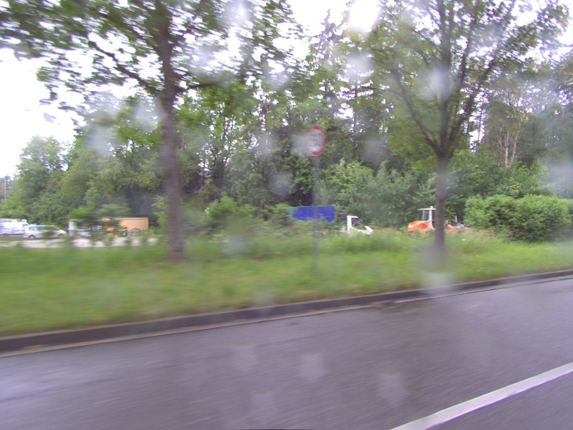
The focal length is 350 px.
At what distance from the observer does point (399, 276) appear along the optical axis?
7229 mm

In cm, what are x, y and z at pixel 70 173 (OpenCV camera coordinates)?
(-3254, -590, 5224)

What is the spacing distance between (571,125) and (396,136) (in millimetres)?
43016

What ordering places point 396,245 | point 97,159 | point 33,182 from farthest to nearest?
point 33,182, point 97,159, point 396,245

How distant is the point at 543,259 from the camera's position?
10.5 metres

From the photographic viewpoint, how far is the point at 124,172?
5082 cm

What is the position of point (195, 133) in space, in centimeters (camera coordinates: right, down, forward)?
(-317, -272, 1225)

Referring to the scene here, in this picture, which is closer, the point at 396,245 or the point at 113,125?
the point at 113,125

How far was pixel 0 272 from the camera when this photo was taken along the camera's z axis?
6.18 metres

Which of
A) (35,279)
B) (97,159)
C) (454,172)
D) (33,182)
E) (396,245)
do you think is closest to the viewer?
(35,279)

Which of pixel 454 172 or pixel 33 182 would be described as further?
pixel 33 182

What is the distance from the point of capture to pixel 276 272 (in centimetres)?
674

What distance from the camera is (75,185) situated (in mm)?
54238

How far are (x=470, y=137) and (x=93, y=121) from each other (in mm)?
12190

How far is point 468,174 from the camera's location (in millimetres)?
34288

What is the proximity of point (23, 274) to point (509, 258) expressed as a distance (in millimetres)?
11940

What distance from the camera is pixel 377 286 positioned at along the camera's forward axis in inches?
267

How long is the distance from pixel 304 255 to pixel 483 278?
4.24m

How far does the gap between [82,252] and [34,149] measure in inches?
2715

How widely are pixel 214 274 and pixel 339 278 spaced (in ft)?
7.77

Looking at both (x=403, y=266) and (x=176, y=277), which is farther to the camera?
(x=403, y=266)

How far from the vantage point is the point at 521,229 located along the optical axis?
20508 millimetres

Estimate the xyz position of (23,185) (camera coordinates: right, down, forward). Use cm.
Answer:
(-4686, -498, 6182)
